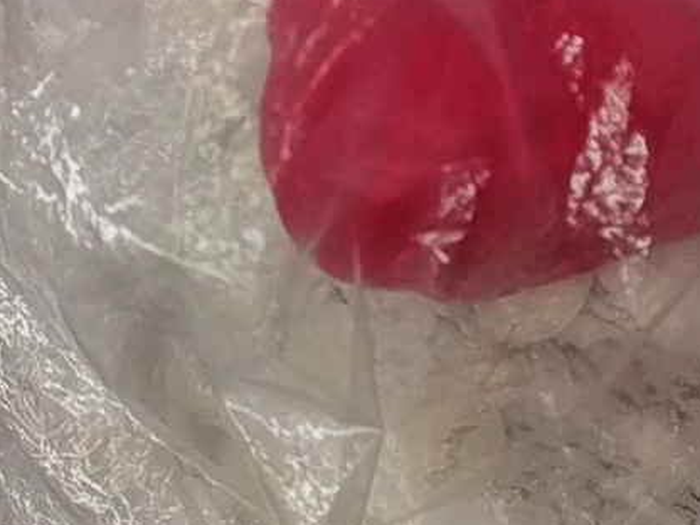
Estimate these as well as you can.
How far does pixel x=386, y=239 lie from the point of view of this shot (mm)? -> roughly 114 mm
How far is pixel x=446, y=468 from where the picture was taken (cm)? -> roughly 12.6 cm
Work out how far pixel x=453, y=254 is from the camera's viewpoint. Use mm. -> roughly 112 mm
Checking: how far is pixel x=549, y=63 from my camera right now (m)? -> roughly 0.100 m
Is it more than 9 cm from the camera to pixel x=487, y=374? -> yes
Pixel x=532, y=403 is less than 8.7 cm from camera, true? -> no
